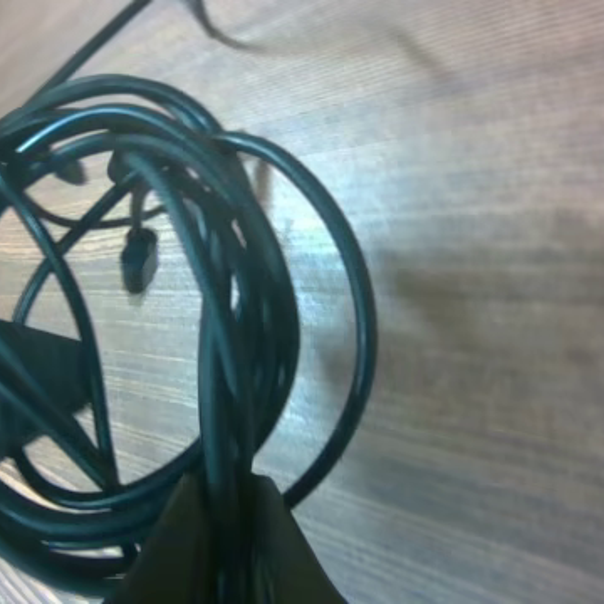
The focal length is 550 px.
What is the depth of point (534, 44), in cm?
16.2
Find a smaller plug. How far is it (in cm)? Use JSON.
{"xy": [141, 242], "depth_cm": 27.7}
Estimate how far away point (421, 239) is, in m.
0.174
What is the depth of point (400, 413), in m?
0.168
